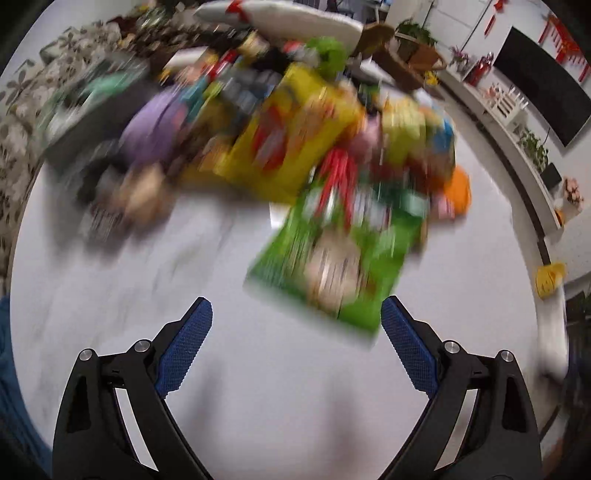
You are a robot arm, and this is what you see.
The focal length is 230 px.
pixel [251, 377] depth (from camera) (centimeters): 14.1
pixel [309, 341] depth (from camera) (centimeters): 15.7
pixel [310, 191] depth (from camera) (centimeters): 18.9
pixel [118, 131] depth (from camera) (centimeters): 14.7
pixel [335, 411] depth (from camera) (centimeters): 13.6
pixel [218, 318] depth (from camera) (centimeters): 15.5
